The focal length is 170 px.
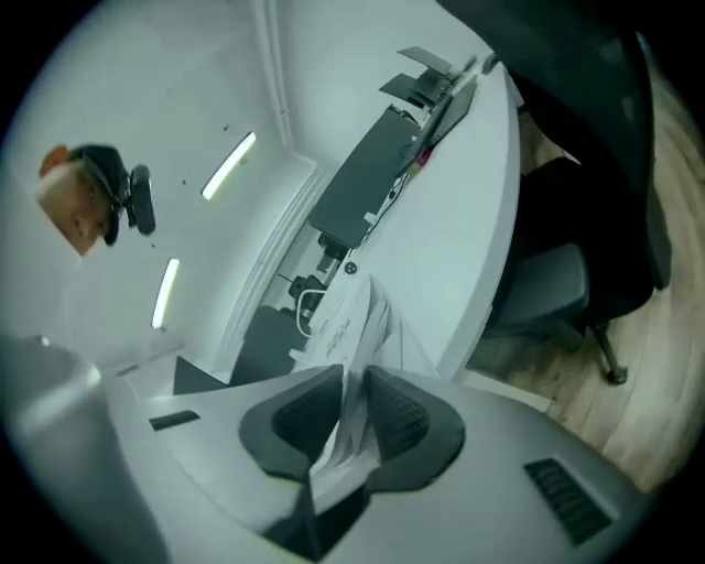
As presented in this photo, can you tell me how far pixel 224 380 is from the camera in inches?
112.53

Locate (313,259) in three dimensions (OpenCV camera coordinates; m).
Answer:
(-0.936, -0.544, 3.809)

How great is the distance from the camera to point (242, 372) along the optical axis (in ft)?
1.965

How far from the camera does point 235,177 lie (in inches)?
96.96

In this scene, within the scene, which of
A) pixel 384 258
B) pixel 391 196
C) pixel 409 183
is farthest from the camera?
pixel 391 196

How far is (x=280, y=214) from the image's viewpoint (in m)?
2.933

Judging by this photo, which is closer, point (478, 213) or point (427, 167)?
point (478, 213)

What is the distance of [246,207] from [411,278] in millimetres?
3858

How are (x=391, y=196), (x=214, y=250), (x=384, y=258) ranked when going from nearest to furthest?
(x=384, y=258), (x=391, y=196), (x=214, y=250)

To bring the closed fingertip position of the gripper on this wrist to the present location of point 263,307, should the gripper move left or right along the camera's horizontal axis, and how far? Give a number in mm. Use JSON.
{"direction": "left", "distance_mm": 349}

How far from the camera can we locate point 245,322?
3.313 m

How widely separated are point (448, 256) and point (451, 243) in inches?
0.58

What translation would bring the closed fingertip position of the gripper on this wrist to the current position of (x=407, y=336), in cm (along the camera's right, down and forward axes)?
(5.4, -0.6, 3.1)

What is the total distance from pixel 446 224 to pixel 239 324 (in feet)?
13.295

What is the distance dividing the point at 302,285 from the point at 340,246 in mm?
1080

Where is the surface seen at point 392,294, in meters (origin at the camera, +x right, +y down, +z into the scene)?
(0.050, 0.015, 0.211)

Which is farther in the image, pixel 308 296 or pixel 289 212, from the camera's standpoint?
pixel 289 212

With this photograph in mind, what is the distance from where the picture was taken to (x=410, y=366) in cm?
11.9

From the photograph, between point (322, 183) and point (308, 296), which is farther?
point (322, 183)

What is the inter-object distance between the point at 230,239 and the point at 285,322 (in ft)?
10.948

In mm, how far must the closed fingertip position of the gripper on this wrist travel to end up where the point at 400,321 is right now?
72

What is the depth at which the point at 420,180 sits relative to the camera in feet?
1.215

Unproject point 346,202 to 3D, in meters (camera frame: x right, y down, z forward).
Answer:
(-0.029, -0.333, 0.649)

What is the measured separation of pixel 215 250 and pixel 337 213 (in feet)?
11.630

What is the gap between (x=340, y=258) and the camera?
118.36 inches

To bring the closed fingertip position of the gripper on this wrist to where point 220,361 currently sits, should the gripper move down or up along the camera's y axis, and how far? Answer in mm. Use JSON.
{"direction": "down", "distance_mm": 1716}

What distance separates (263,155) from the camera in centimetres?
273.0
